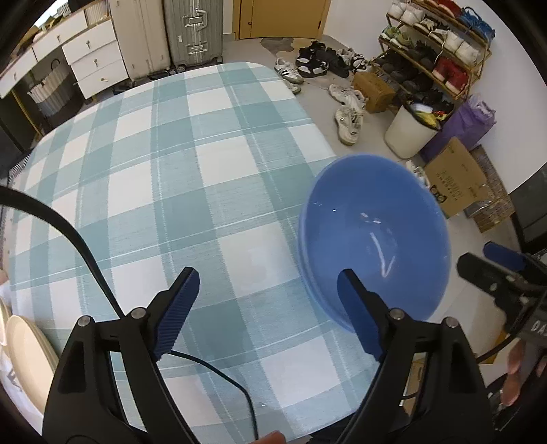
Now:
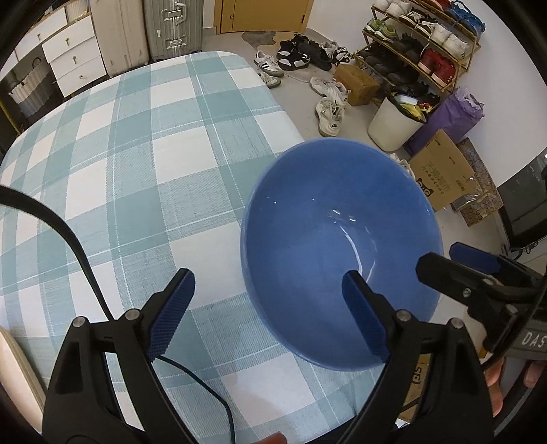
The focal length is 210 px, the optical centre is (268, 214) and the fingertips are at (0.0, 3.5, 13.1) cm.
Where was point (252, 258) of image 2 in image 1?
[296, 254]
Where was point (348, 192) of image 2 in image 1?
[372, 198]
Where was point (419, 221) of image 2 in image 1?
[432, 227]
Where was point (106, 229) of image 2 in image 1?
[154, 226]
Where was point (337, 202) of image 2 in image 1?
[363, 207]
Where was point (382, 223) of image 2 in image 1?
[400, 226]
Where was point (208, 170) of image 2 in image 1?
[251, 176]
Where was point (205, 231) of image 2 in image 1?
[251, 229]
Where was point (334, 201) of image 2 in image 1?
[361, 205]
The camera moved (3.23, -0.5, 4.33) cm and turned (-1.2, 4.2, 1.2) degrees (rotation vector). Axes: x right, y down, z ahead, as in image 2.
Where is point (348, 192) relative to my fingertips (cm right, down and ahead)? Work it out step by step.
Match in image 1: (372, 198)
Lens distortion: small
With the camera's turn undone = (372, 198) rotated by (1.2, -4.2, -1.2) degrees = (353, 192)
Shift in x = 353 − 348 = 5 px, too small to triangulate
Estimated depth ≈ 24.4 cm
Right of the camera ≈ 9.8 cm
Down from the camera ≈ -2.8 cm
Offset = (right, down, depth) − fingertips = (9.8, -2.8, 24.4) − (0.0, 3.5, 13.1) = (9.8, -6.3, 11.3) cm
If I closed now, would that point be between the fingertips? no
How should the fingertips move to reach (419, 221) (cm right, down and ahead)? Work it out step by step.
Match in image 1: (432, 227)
Lens distortion: too large to triangulate
Estimated depth ≈ 20.4 cm
Right of the camera ≈ 18.1 cm
Down from the camera ≈ 0.8 cm
Offset = (right, down, depth) − fingertips = (18.1, 0.8, 20.4) − (0.0, 3.5, 13.1) = (18.1, -2.7, 7.3) cm
If I closed now, would that point be between the fingertips? no
